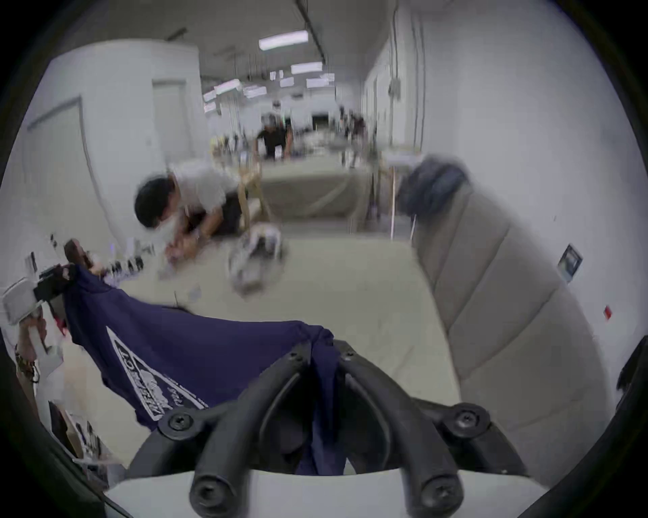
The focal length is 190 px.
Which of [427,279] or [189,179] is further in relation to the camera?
[189,179]

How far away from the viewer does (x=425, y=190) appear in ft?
1.634

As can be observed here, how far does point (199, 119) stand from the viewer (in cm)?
241.7

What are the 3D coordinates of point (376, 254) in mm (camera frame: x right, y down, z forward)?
(226, -24, 807)

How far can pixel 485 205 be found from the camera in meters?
0.311

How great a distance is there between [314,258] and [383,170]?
1820 millimetres

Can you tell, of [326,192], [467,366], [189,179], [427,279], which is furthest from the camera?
[326,192]

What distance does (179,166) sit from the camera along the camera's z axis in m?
0.791

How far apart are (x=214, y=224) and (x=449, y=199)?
3.671 feet

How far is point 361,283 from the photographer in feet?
2.232

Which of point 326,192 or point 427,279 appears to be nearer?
point 427,279

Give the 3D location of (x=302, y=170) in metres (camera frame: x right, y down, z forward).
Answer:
(-0.234, -0.965, 1.918)

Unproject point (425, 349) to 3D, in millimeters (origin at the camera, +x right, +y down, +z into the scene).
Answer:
(289, 256, 459)

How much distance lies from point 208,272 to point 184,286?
0.128m

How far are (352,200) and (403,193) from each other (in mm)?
1308

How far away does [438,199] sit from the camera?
0.472 m

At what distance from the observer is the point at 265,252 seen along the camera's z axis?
0.767m

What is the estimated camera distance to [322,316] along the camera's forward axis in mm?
582

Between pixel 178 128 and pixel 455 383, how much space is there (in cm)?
402.8

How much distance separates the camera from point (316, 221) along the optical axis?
2.010 m

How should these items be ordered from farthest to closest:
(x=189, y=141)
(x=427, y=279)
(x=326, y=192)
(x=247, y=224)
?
(x=189, y=141) > (x=326, y=192) > (x=247, y=224) > (x=427, y=279)

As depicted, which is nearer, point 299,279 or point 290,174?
point 299,279

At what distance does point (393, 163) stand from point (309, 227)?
1.069 meters
